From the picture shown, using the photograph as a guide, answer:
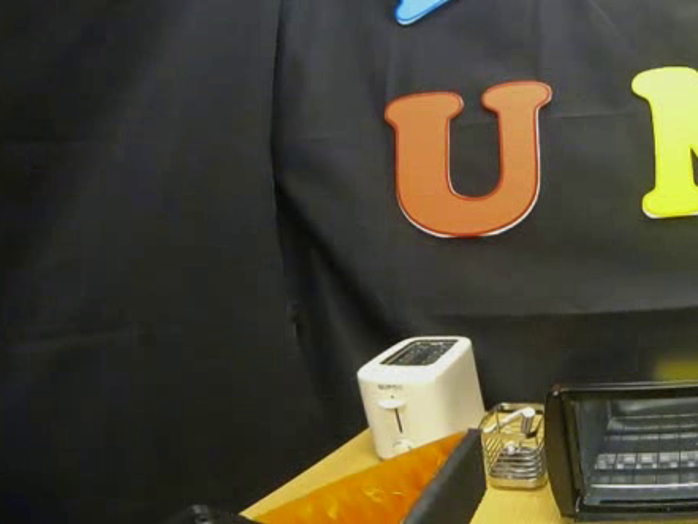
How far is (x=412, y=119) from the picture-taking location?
3.105 ft

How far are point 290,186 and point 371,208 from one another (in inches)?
7.90

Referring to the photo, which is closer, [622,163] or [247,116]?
[622,163]

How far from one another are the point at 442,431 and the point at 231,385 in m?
0.529

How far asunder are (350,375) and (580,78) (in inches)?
32.35

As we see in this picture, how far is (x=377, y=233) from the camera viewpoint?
994mm

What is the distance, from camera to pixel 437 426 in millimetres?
622

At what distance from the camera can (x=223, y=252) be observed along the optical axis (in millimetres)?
1011

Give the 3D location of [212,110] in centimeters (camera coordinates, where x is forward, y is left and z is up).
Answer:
(98.4, 30.8, 32.2)

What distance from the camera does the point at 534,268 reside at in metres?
0.850

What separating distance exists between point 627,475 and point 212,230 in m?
0.848

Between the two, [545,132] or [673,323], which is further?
[545,132]

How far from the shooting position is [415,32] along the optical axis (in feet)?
3.088

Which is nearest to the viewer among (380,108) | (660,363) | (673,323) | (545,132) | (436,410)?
(660,363)

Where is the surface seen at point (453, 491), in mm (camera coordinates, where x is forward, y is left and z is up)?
(123, -21, -70)

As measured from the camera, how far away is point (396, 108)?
3.154 feet

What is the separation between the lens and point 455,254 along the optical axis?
0.921m

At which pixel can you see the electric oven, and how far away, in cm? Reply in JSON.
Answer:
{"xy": [656, 436], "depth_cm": 51.1}
